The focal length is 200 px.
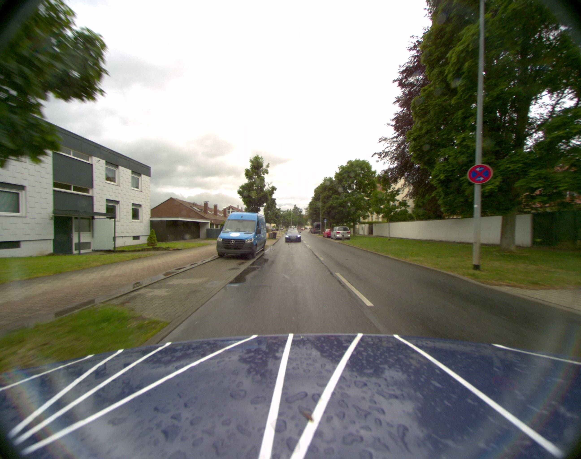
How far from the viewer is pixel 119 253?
1383cm

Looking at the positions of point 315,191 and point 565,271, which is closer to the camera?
point 565,271

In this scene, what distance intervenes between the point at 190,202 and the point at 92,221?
82.5ft

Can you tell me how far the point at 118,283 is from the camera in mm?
5988

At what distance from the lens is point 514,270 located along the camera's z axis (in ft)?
22.3

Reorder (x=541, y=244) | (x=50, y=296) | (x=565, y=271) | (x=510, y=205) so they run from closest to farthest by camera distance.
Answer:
(x=50, y=296), (x=565, y=271), (x=510, y=205), (x=541, y=244)

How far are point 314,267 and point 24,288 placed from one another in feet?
28.8

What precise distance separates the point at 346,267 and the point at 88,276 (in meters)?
9.18

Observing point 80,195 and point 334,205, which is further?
point 334,205

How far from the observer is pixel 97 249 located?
13687mm

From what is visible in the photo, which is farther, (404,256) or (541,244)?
(541,244)

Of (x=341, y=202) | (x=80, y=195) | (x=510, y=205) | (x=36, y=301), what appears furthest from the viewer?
(x=341, y=202)

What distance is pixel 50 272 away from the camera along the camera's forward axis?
665 centimetres

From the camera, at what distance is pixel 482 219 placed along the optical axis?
1450 centimetres

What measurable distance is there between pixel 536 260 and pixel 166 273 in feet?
46.5

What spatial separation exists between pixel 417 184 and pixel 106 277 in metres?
20.5

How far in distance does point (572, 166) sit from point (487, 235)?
33.4ft

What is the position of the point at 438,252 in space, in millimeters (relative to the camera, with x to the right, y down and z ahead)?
(8230, 1155, 11439)

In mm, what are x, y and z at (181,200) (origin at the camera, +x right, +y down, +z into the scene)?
(-18791, -5366, 34726)

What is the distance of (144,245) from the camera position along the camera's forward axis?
16.9 meters

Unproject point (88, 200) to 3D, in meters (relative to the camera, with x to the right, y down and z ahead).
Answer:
(-13.30, -2.07, 13.37)

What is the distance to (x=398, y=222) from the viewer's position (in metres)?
25.9

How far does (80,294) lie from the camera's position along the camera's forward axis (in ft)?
16.2
